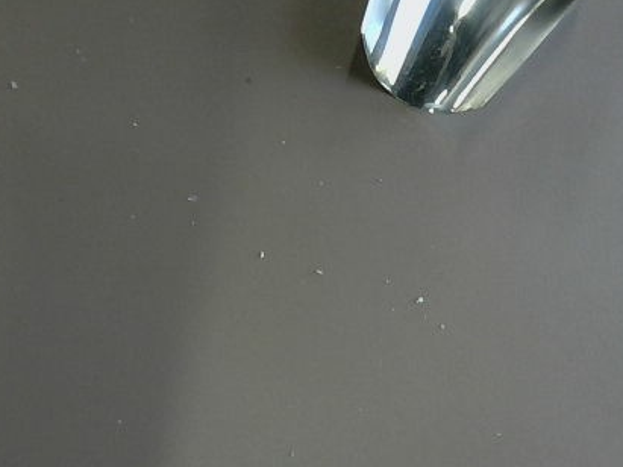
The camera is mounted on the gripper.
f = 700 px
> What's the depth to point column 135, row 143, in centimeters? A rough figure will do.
34 cm.
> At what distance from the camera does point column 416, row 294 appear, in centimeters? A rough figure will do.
35 cm.
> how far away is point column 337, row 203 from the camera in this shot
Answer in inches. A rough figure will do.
14 in.
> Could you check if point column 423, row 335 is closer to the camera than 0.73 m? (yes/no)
Yes.
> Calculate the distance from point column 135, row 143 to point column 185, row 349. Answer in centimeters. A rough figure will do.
10 cm.
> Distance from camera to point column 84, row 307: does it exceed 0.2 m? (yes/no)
Yes.
